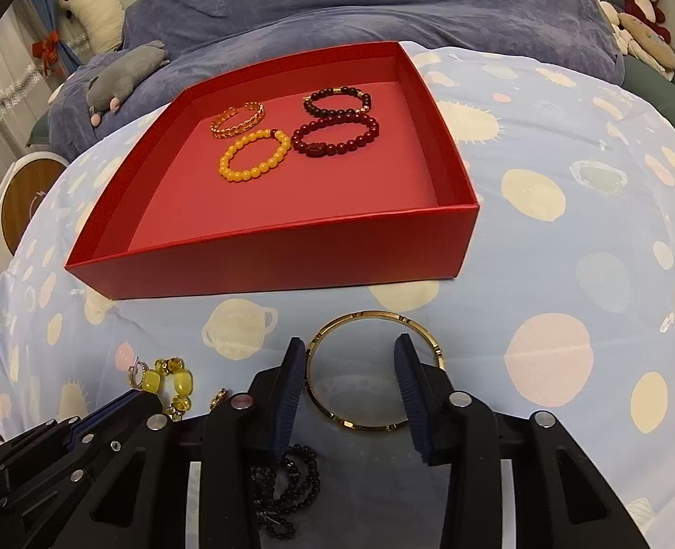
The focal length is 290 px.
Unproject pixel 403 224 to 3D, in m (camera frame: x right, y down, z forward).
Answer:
(0.023, -0.017, 0.099)

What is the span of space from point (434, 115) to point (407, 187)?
1.90 inches

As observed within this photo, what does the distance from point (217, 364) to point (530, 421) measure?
136 mm

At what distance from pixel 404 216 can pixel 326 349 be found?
68mm

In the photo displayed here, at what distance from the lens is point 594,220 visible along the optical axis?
0.130m

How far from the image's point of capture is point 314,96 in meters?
0.247

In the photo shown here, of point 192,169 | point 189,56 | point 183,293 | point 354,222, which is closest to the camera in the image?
point 354,222

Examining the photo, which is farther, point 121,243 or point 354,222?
point 121,243

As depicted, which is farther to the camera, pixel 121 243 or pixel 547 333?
pixel 121 243

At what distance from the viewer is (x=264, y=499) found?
9.4 centimetres

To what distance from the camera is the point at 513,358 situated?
10.8cm

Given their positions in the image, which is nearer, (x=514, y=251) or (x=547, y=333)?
(x=547, y=333)

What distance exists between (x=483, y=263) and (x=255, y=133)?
210 millimetres

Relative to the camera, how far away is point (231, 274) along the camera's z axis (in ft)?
0.433

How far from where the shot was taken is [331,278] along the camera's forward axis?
0.437 feet

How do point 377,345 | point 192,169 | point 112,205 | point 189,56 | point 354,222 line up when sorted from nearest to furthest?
1. point 354,222
2. point 377,345
3. point 112,205
4. point 192,169
5. point 189,56

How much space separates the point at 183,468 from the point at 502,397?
4.78 inches

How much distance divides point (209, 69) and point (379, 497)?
1.000 m

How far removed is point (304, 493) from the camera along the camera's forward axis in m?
0.096

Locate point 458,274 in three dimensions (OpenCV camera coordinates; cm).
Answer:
(5.9, 0.0, 13.4)

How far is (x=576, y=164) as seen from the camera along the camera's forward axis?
0.156 meters

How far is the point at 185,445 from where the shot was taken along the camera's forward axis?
2.55 inches

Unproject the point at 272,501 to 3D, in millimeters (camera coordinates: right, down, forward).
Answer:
(-29, 96, 94)
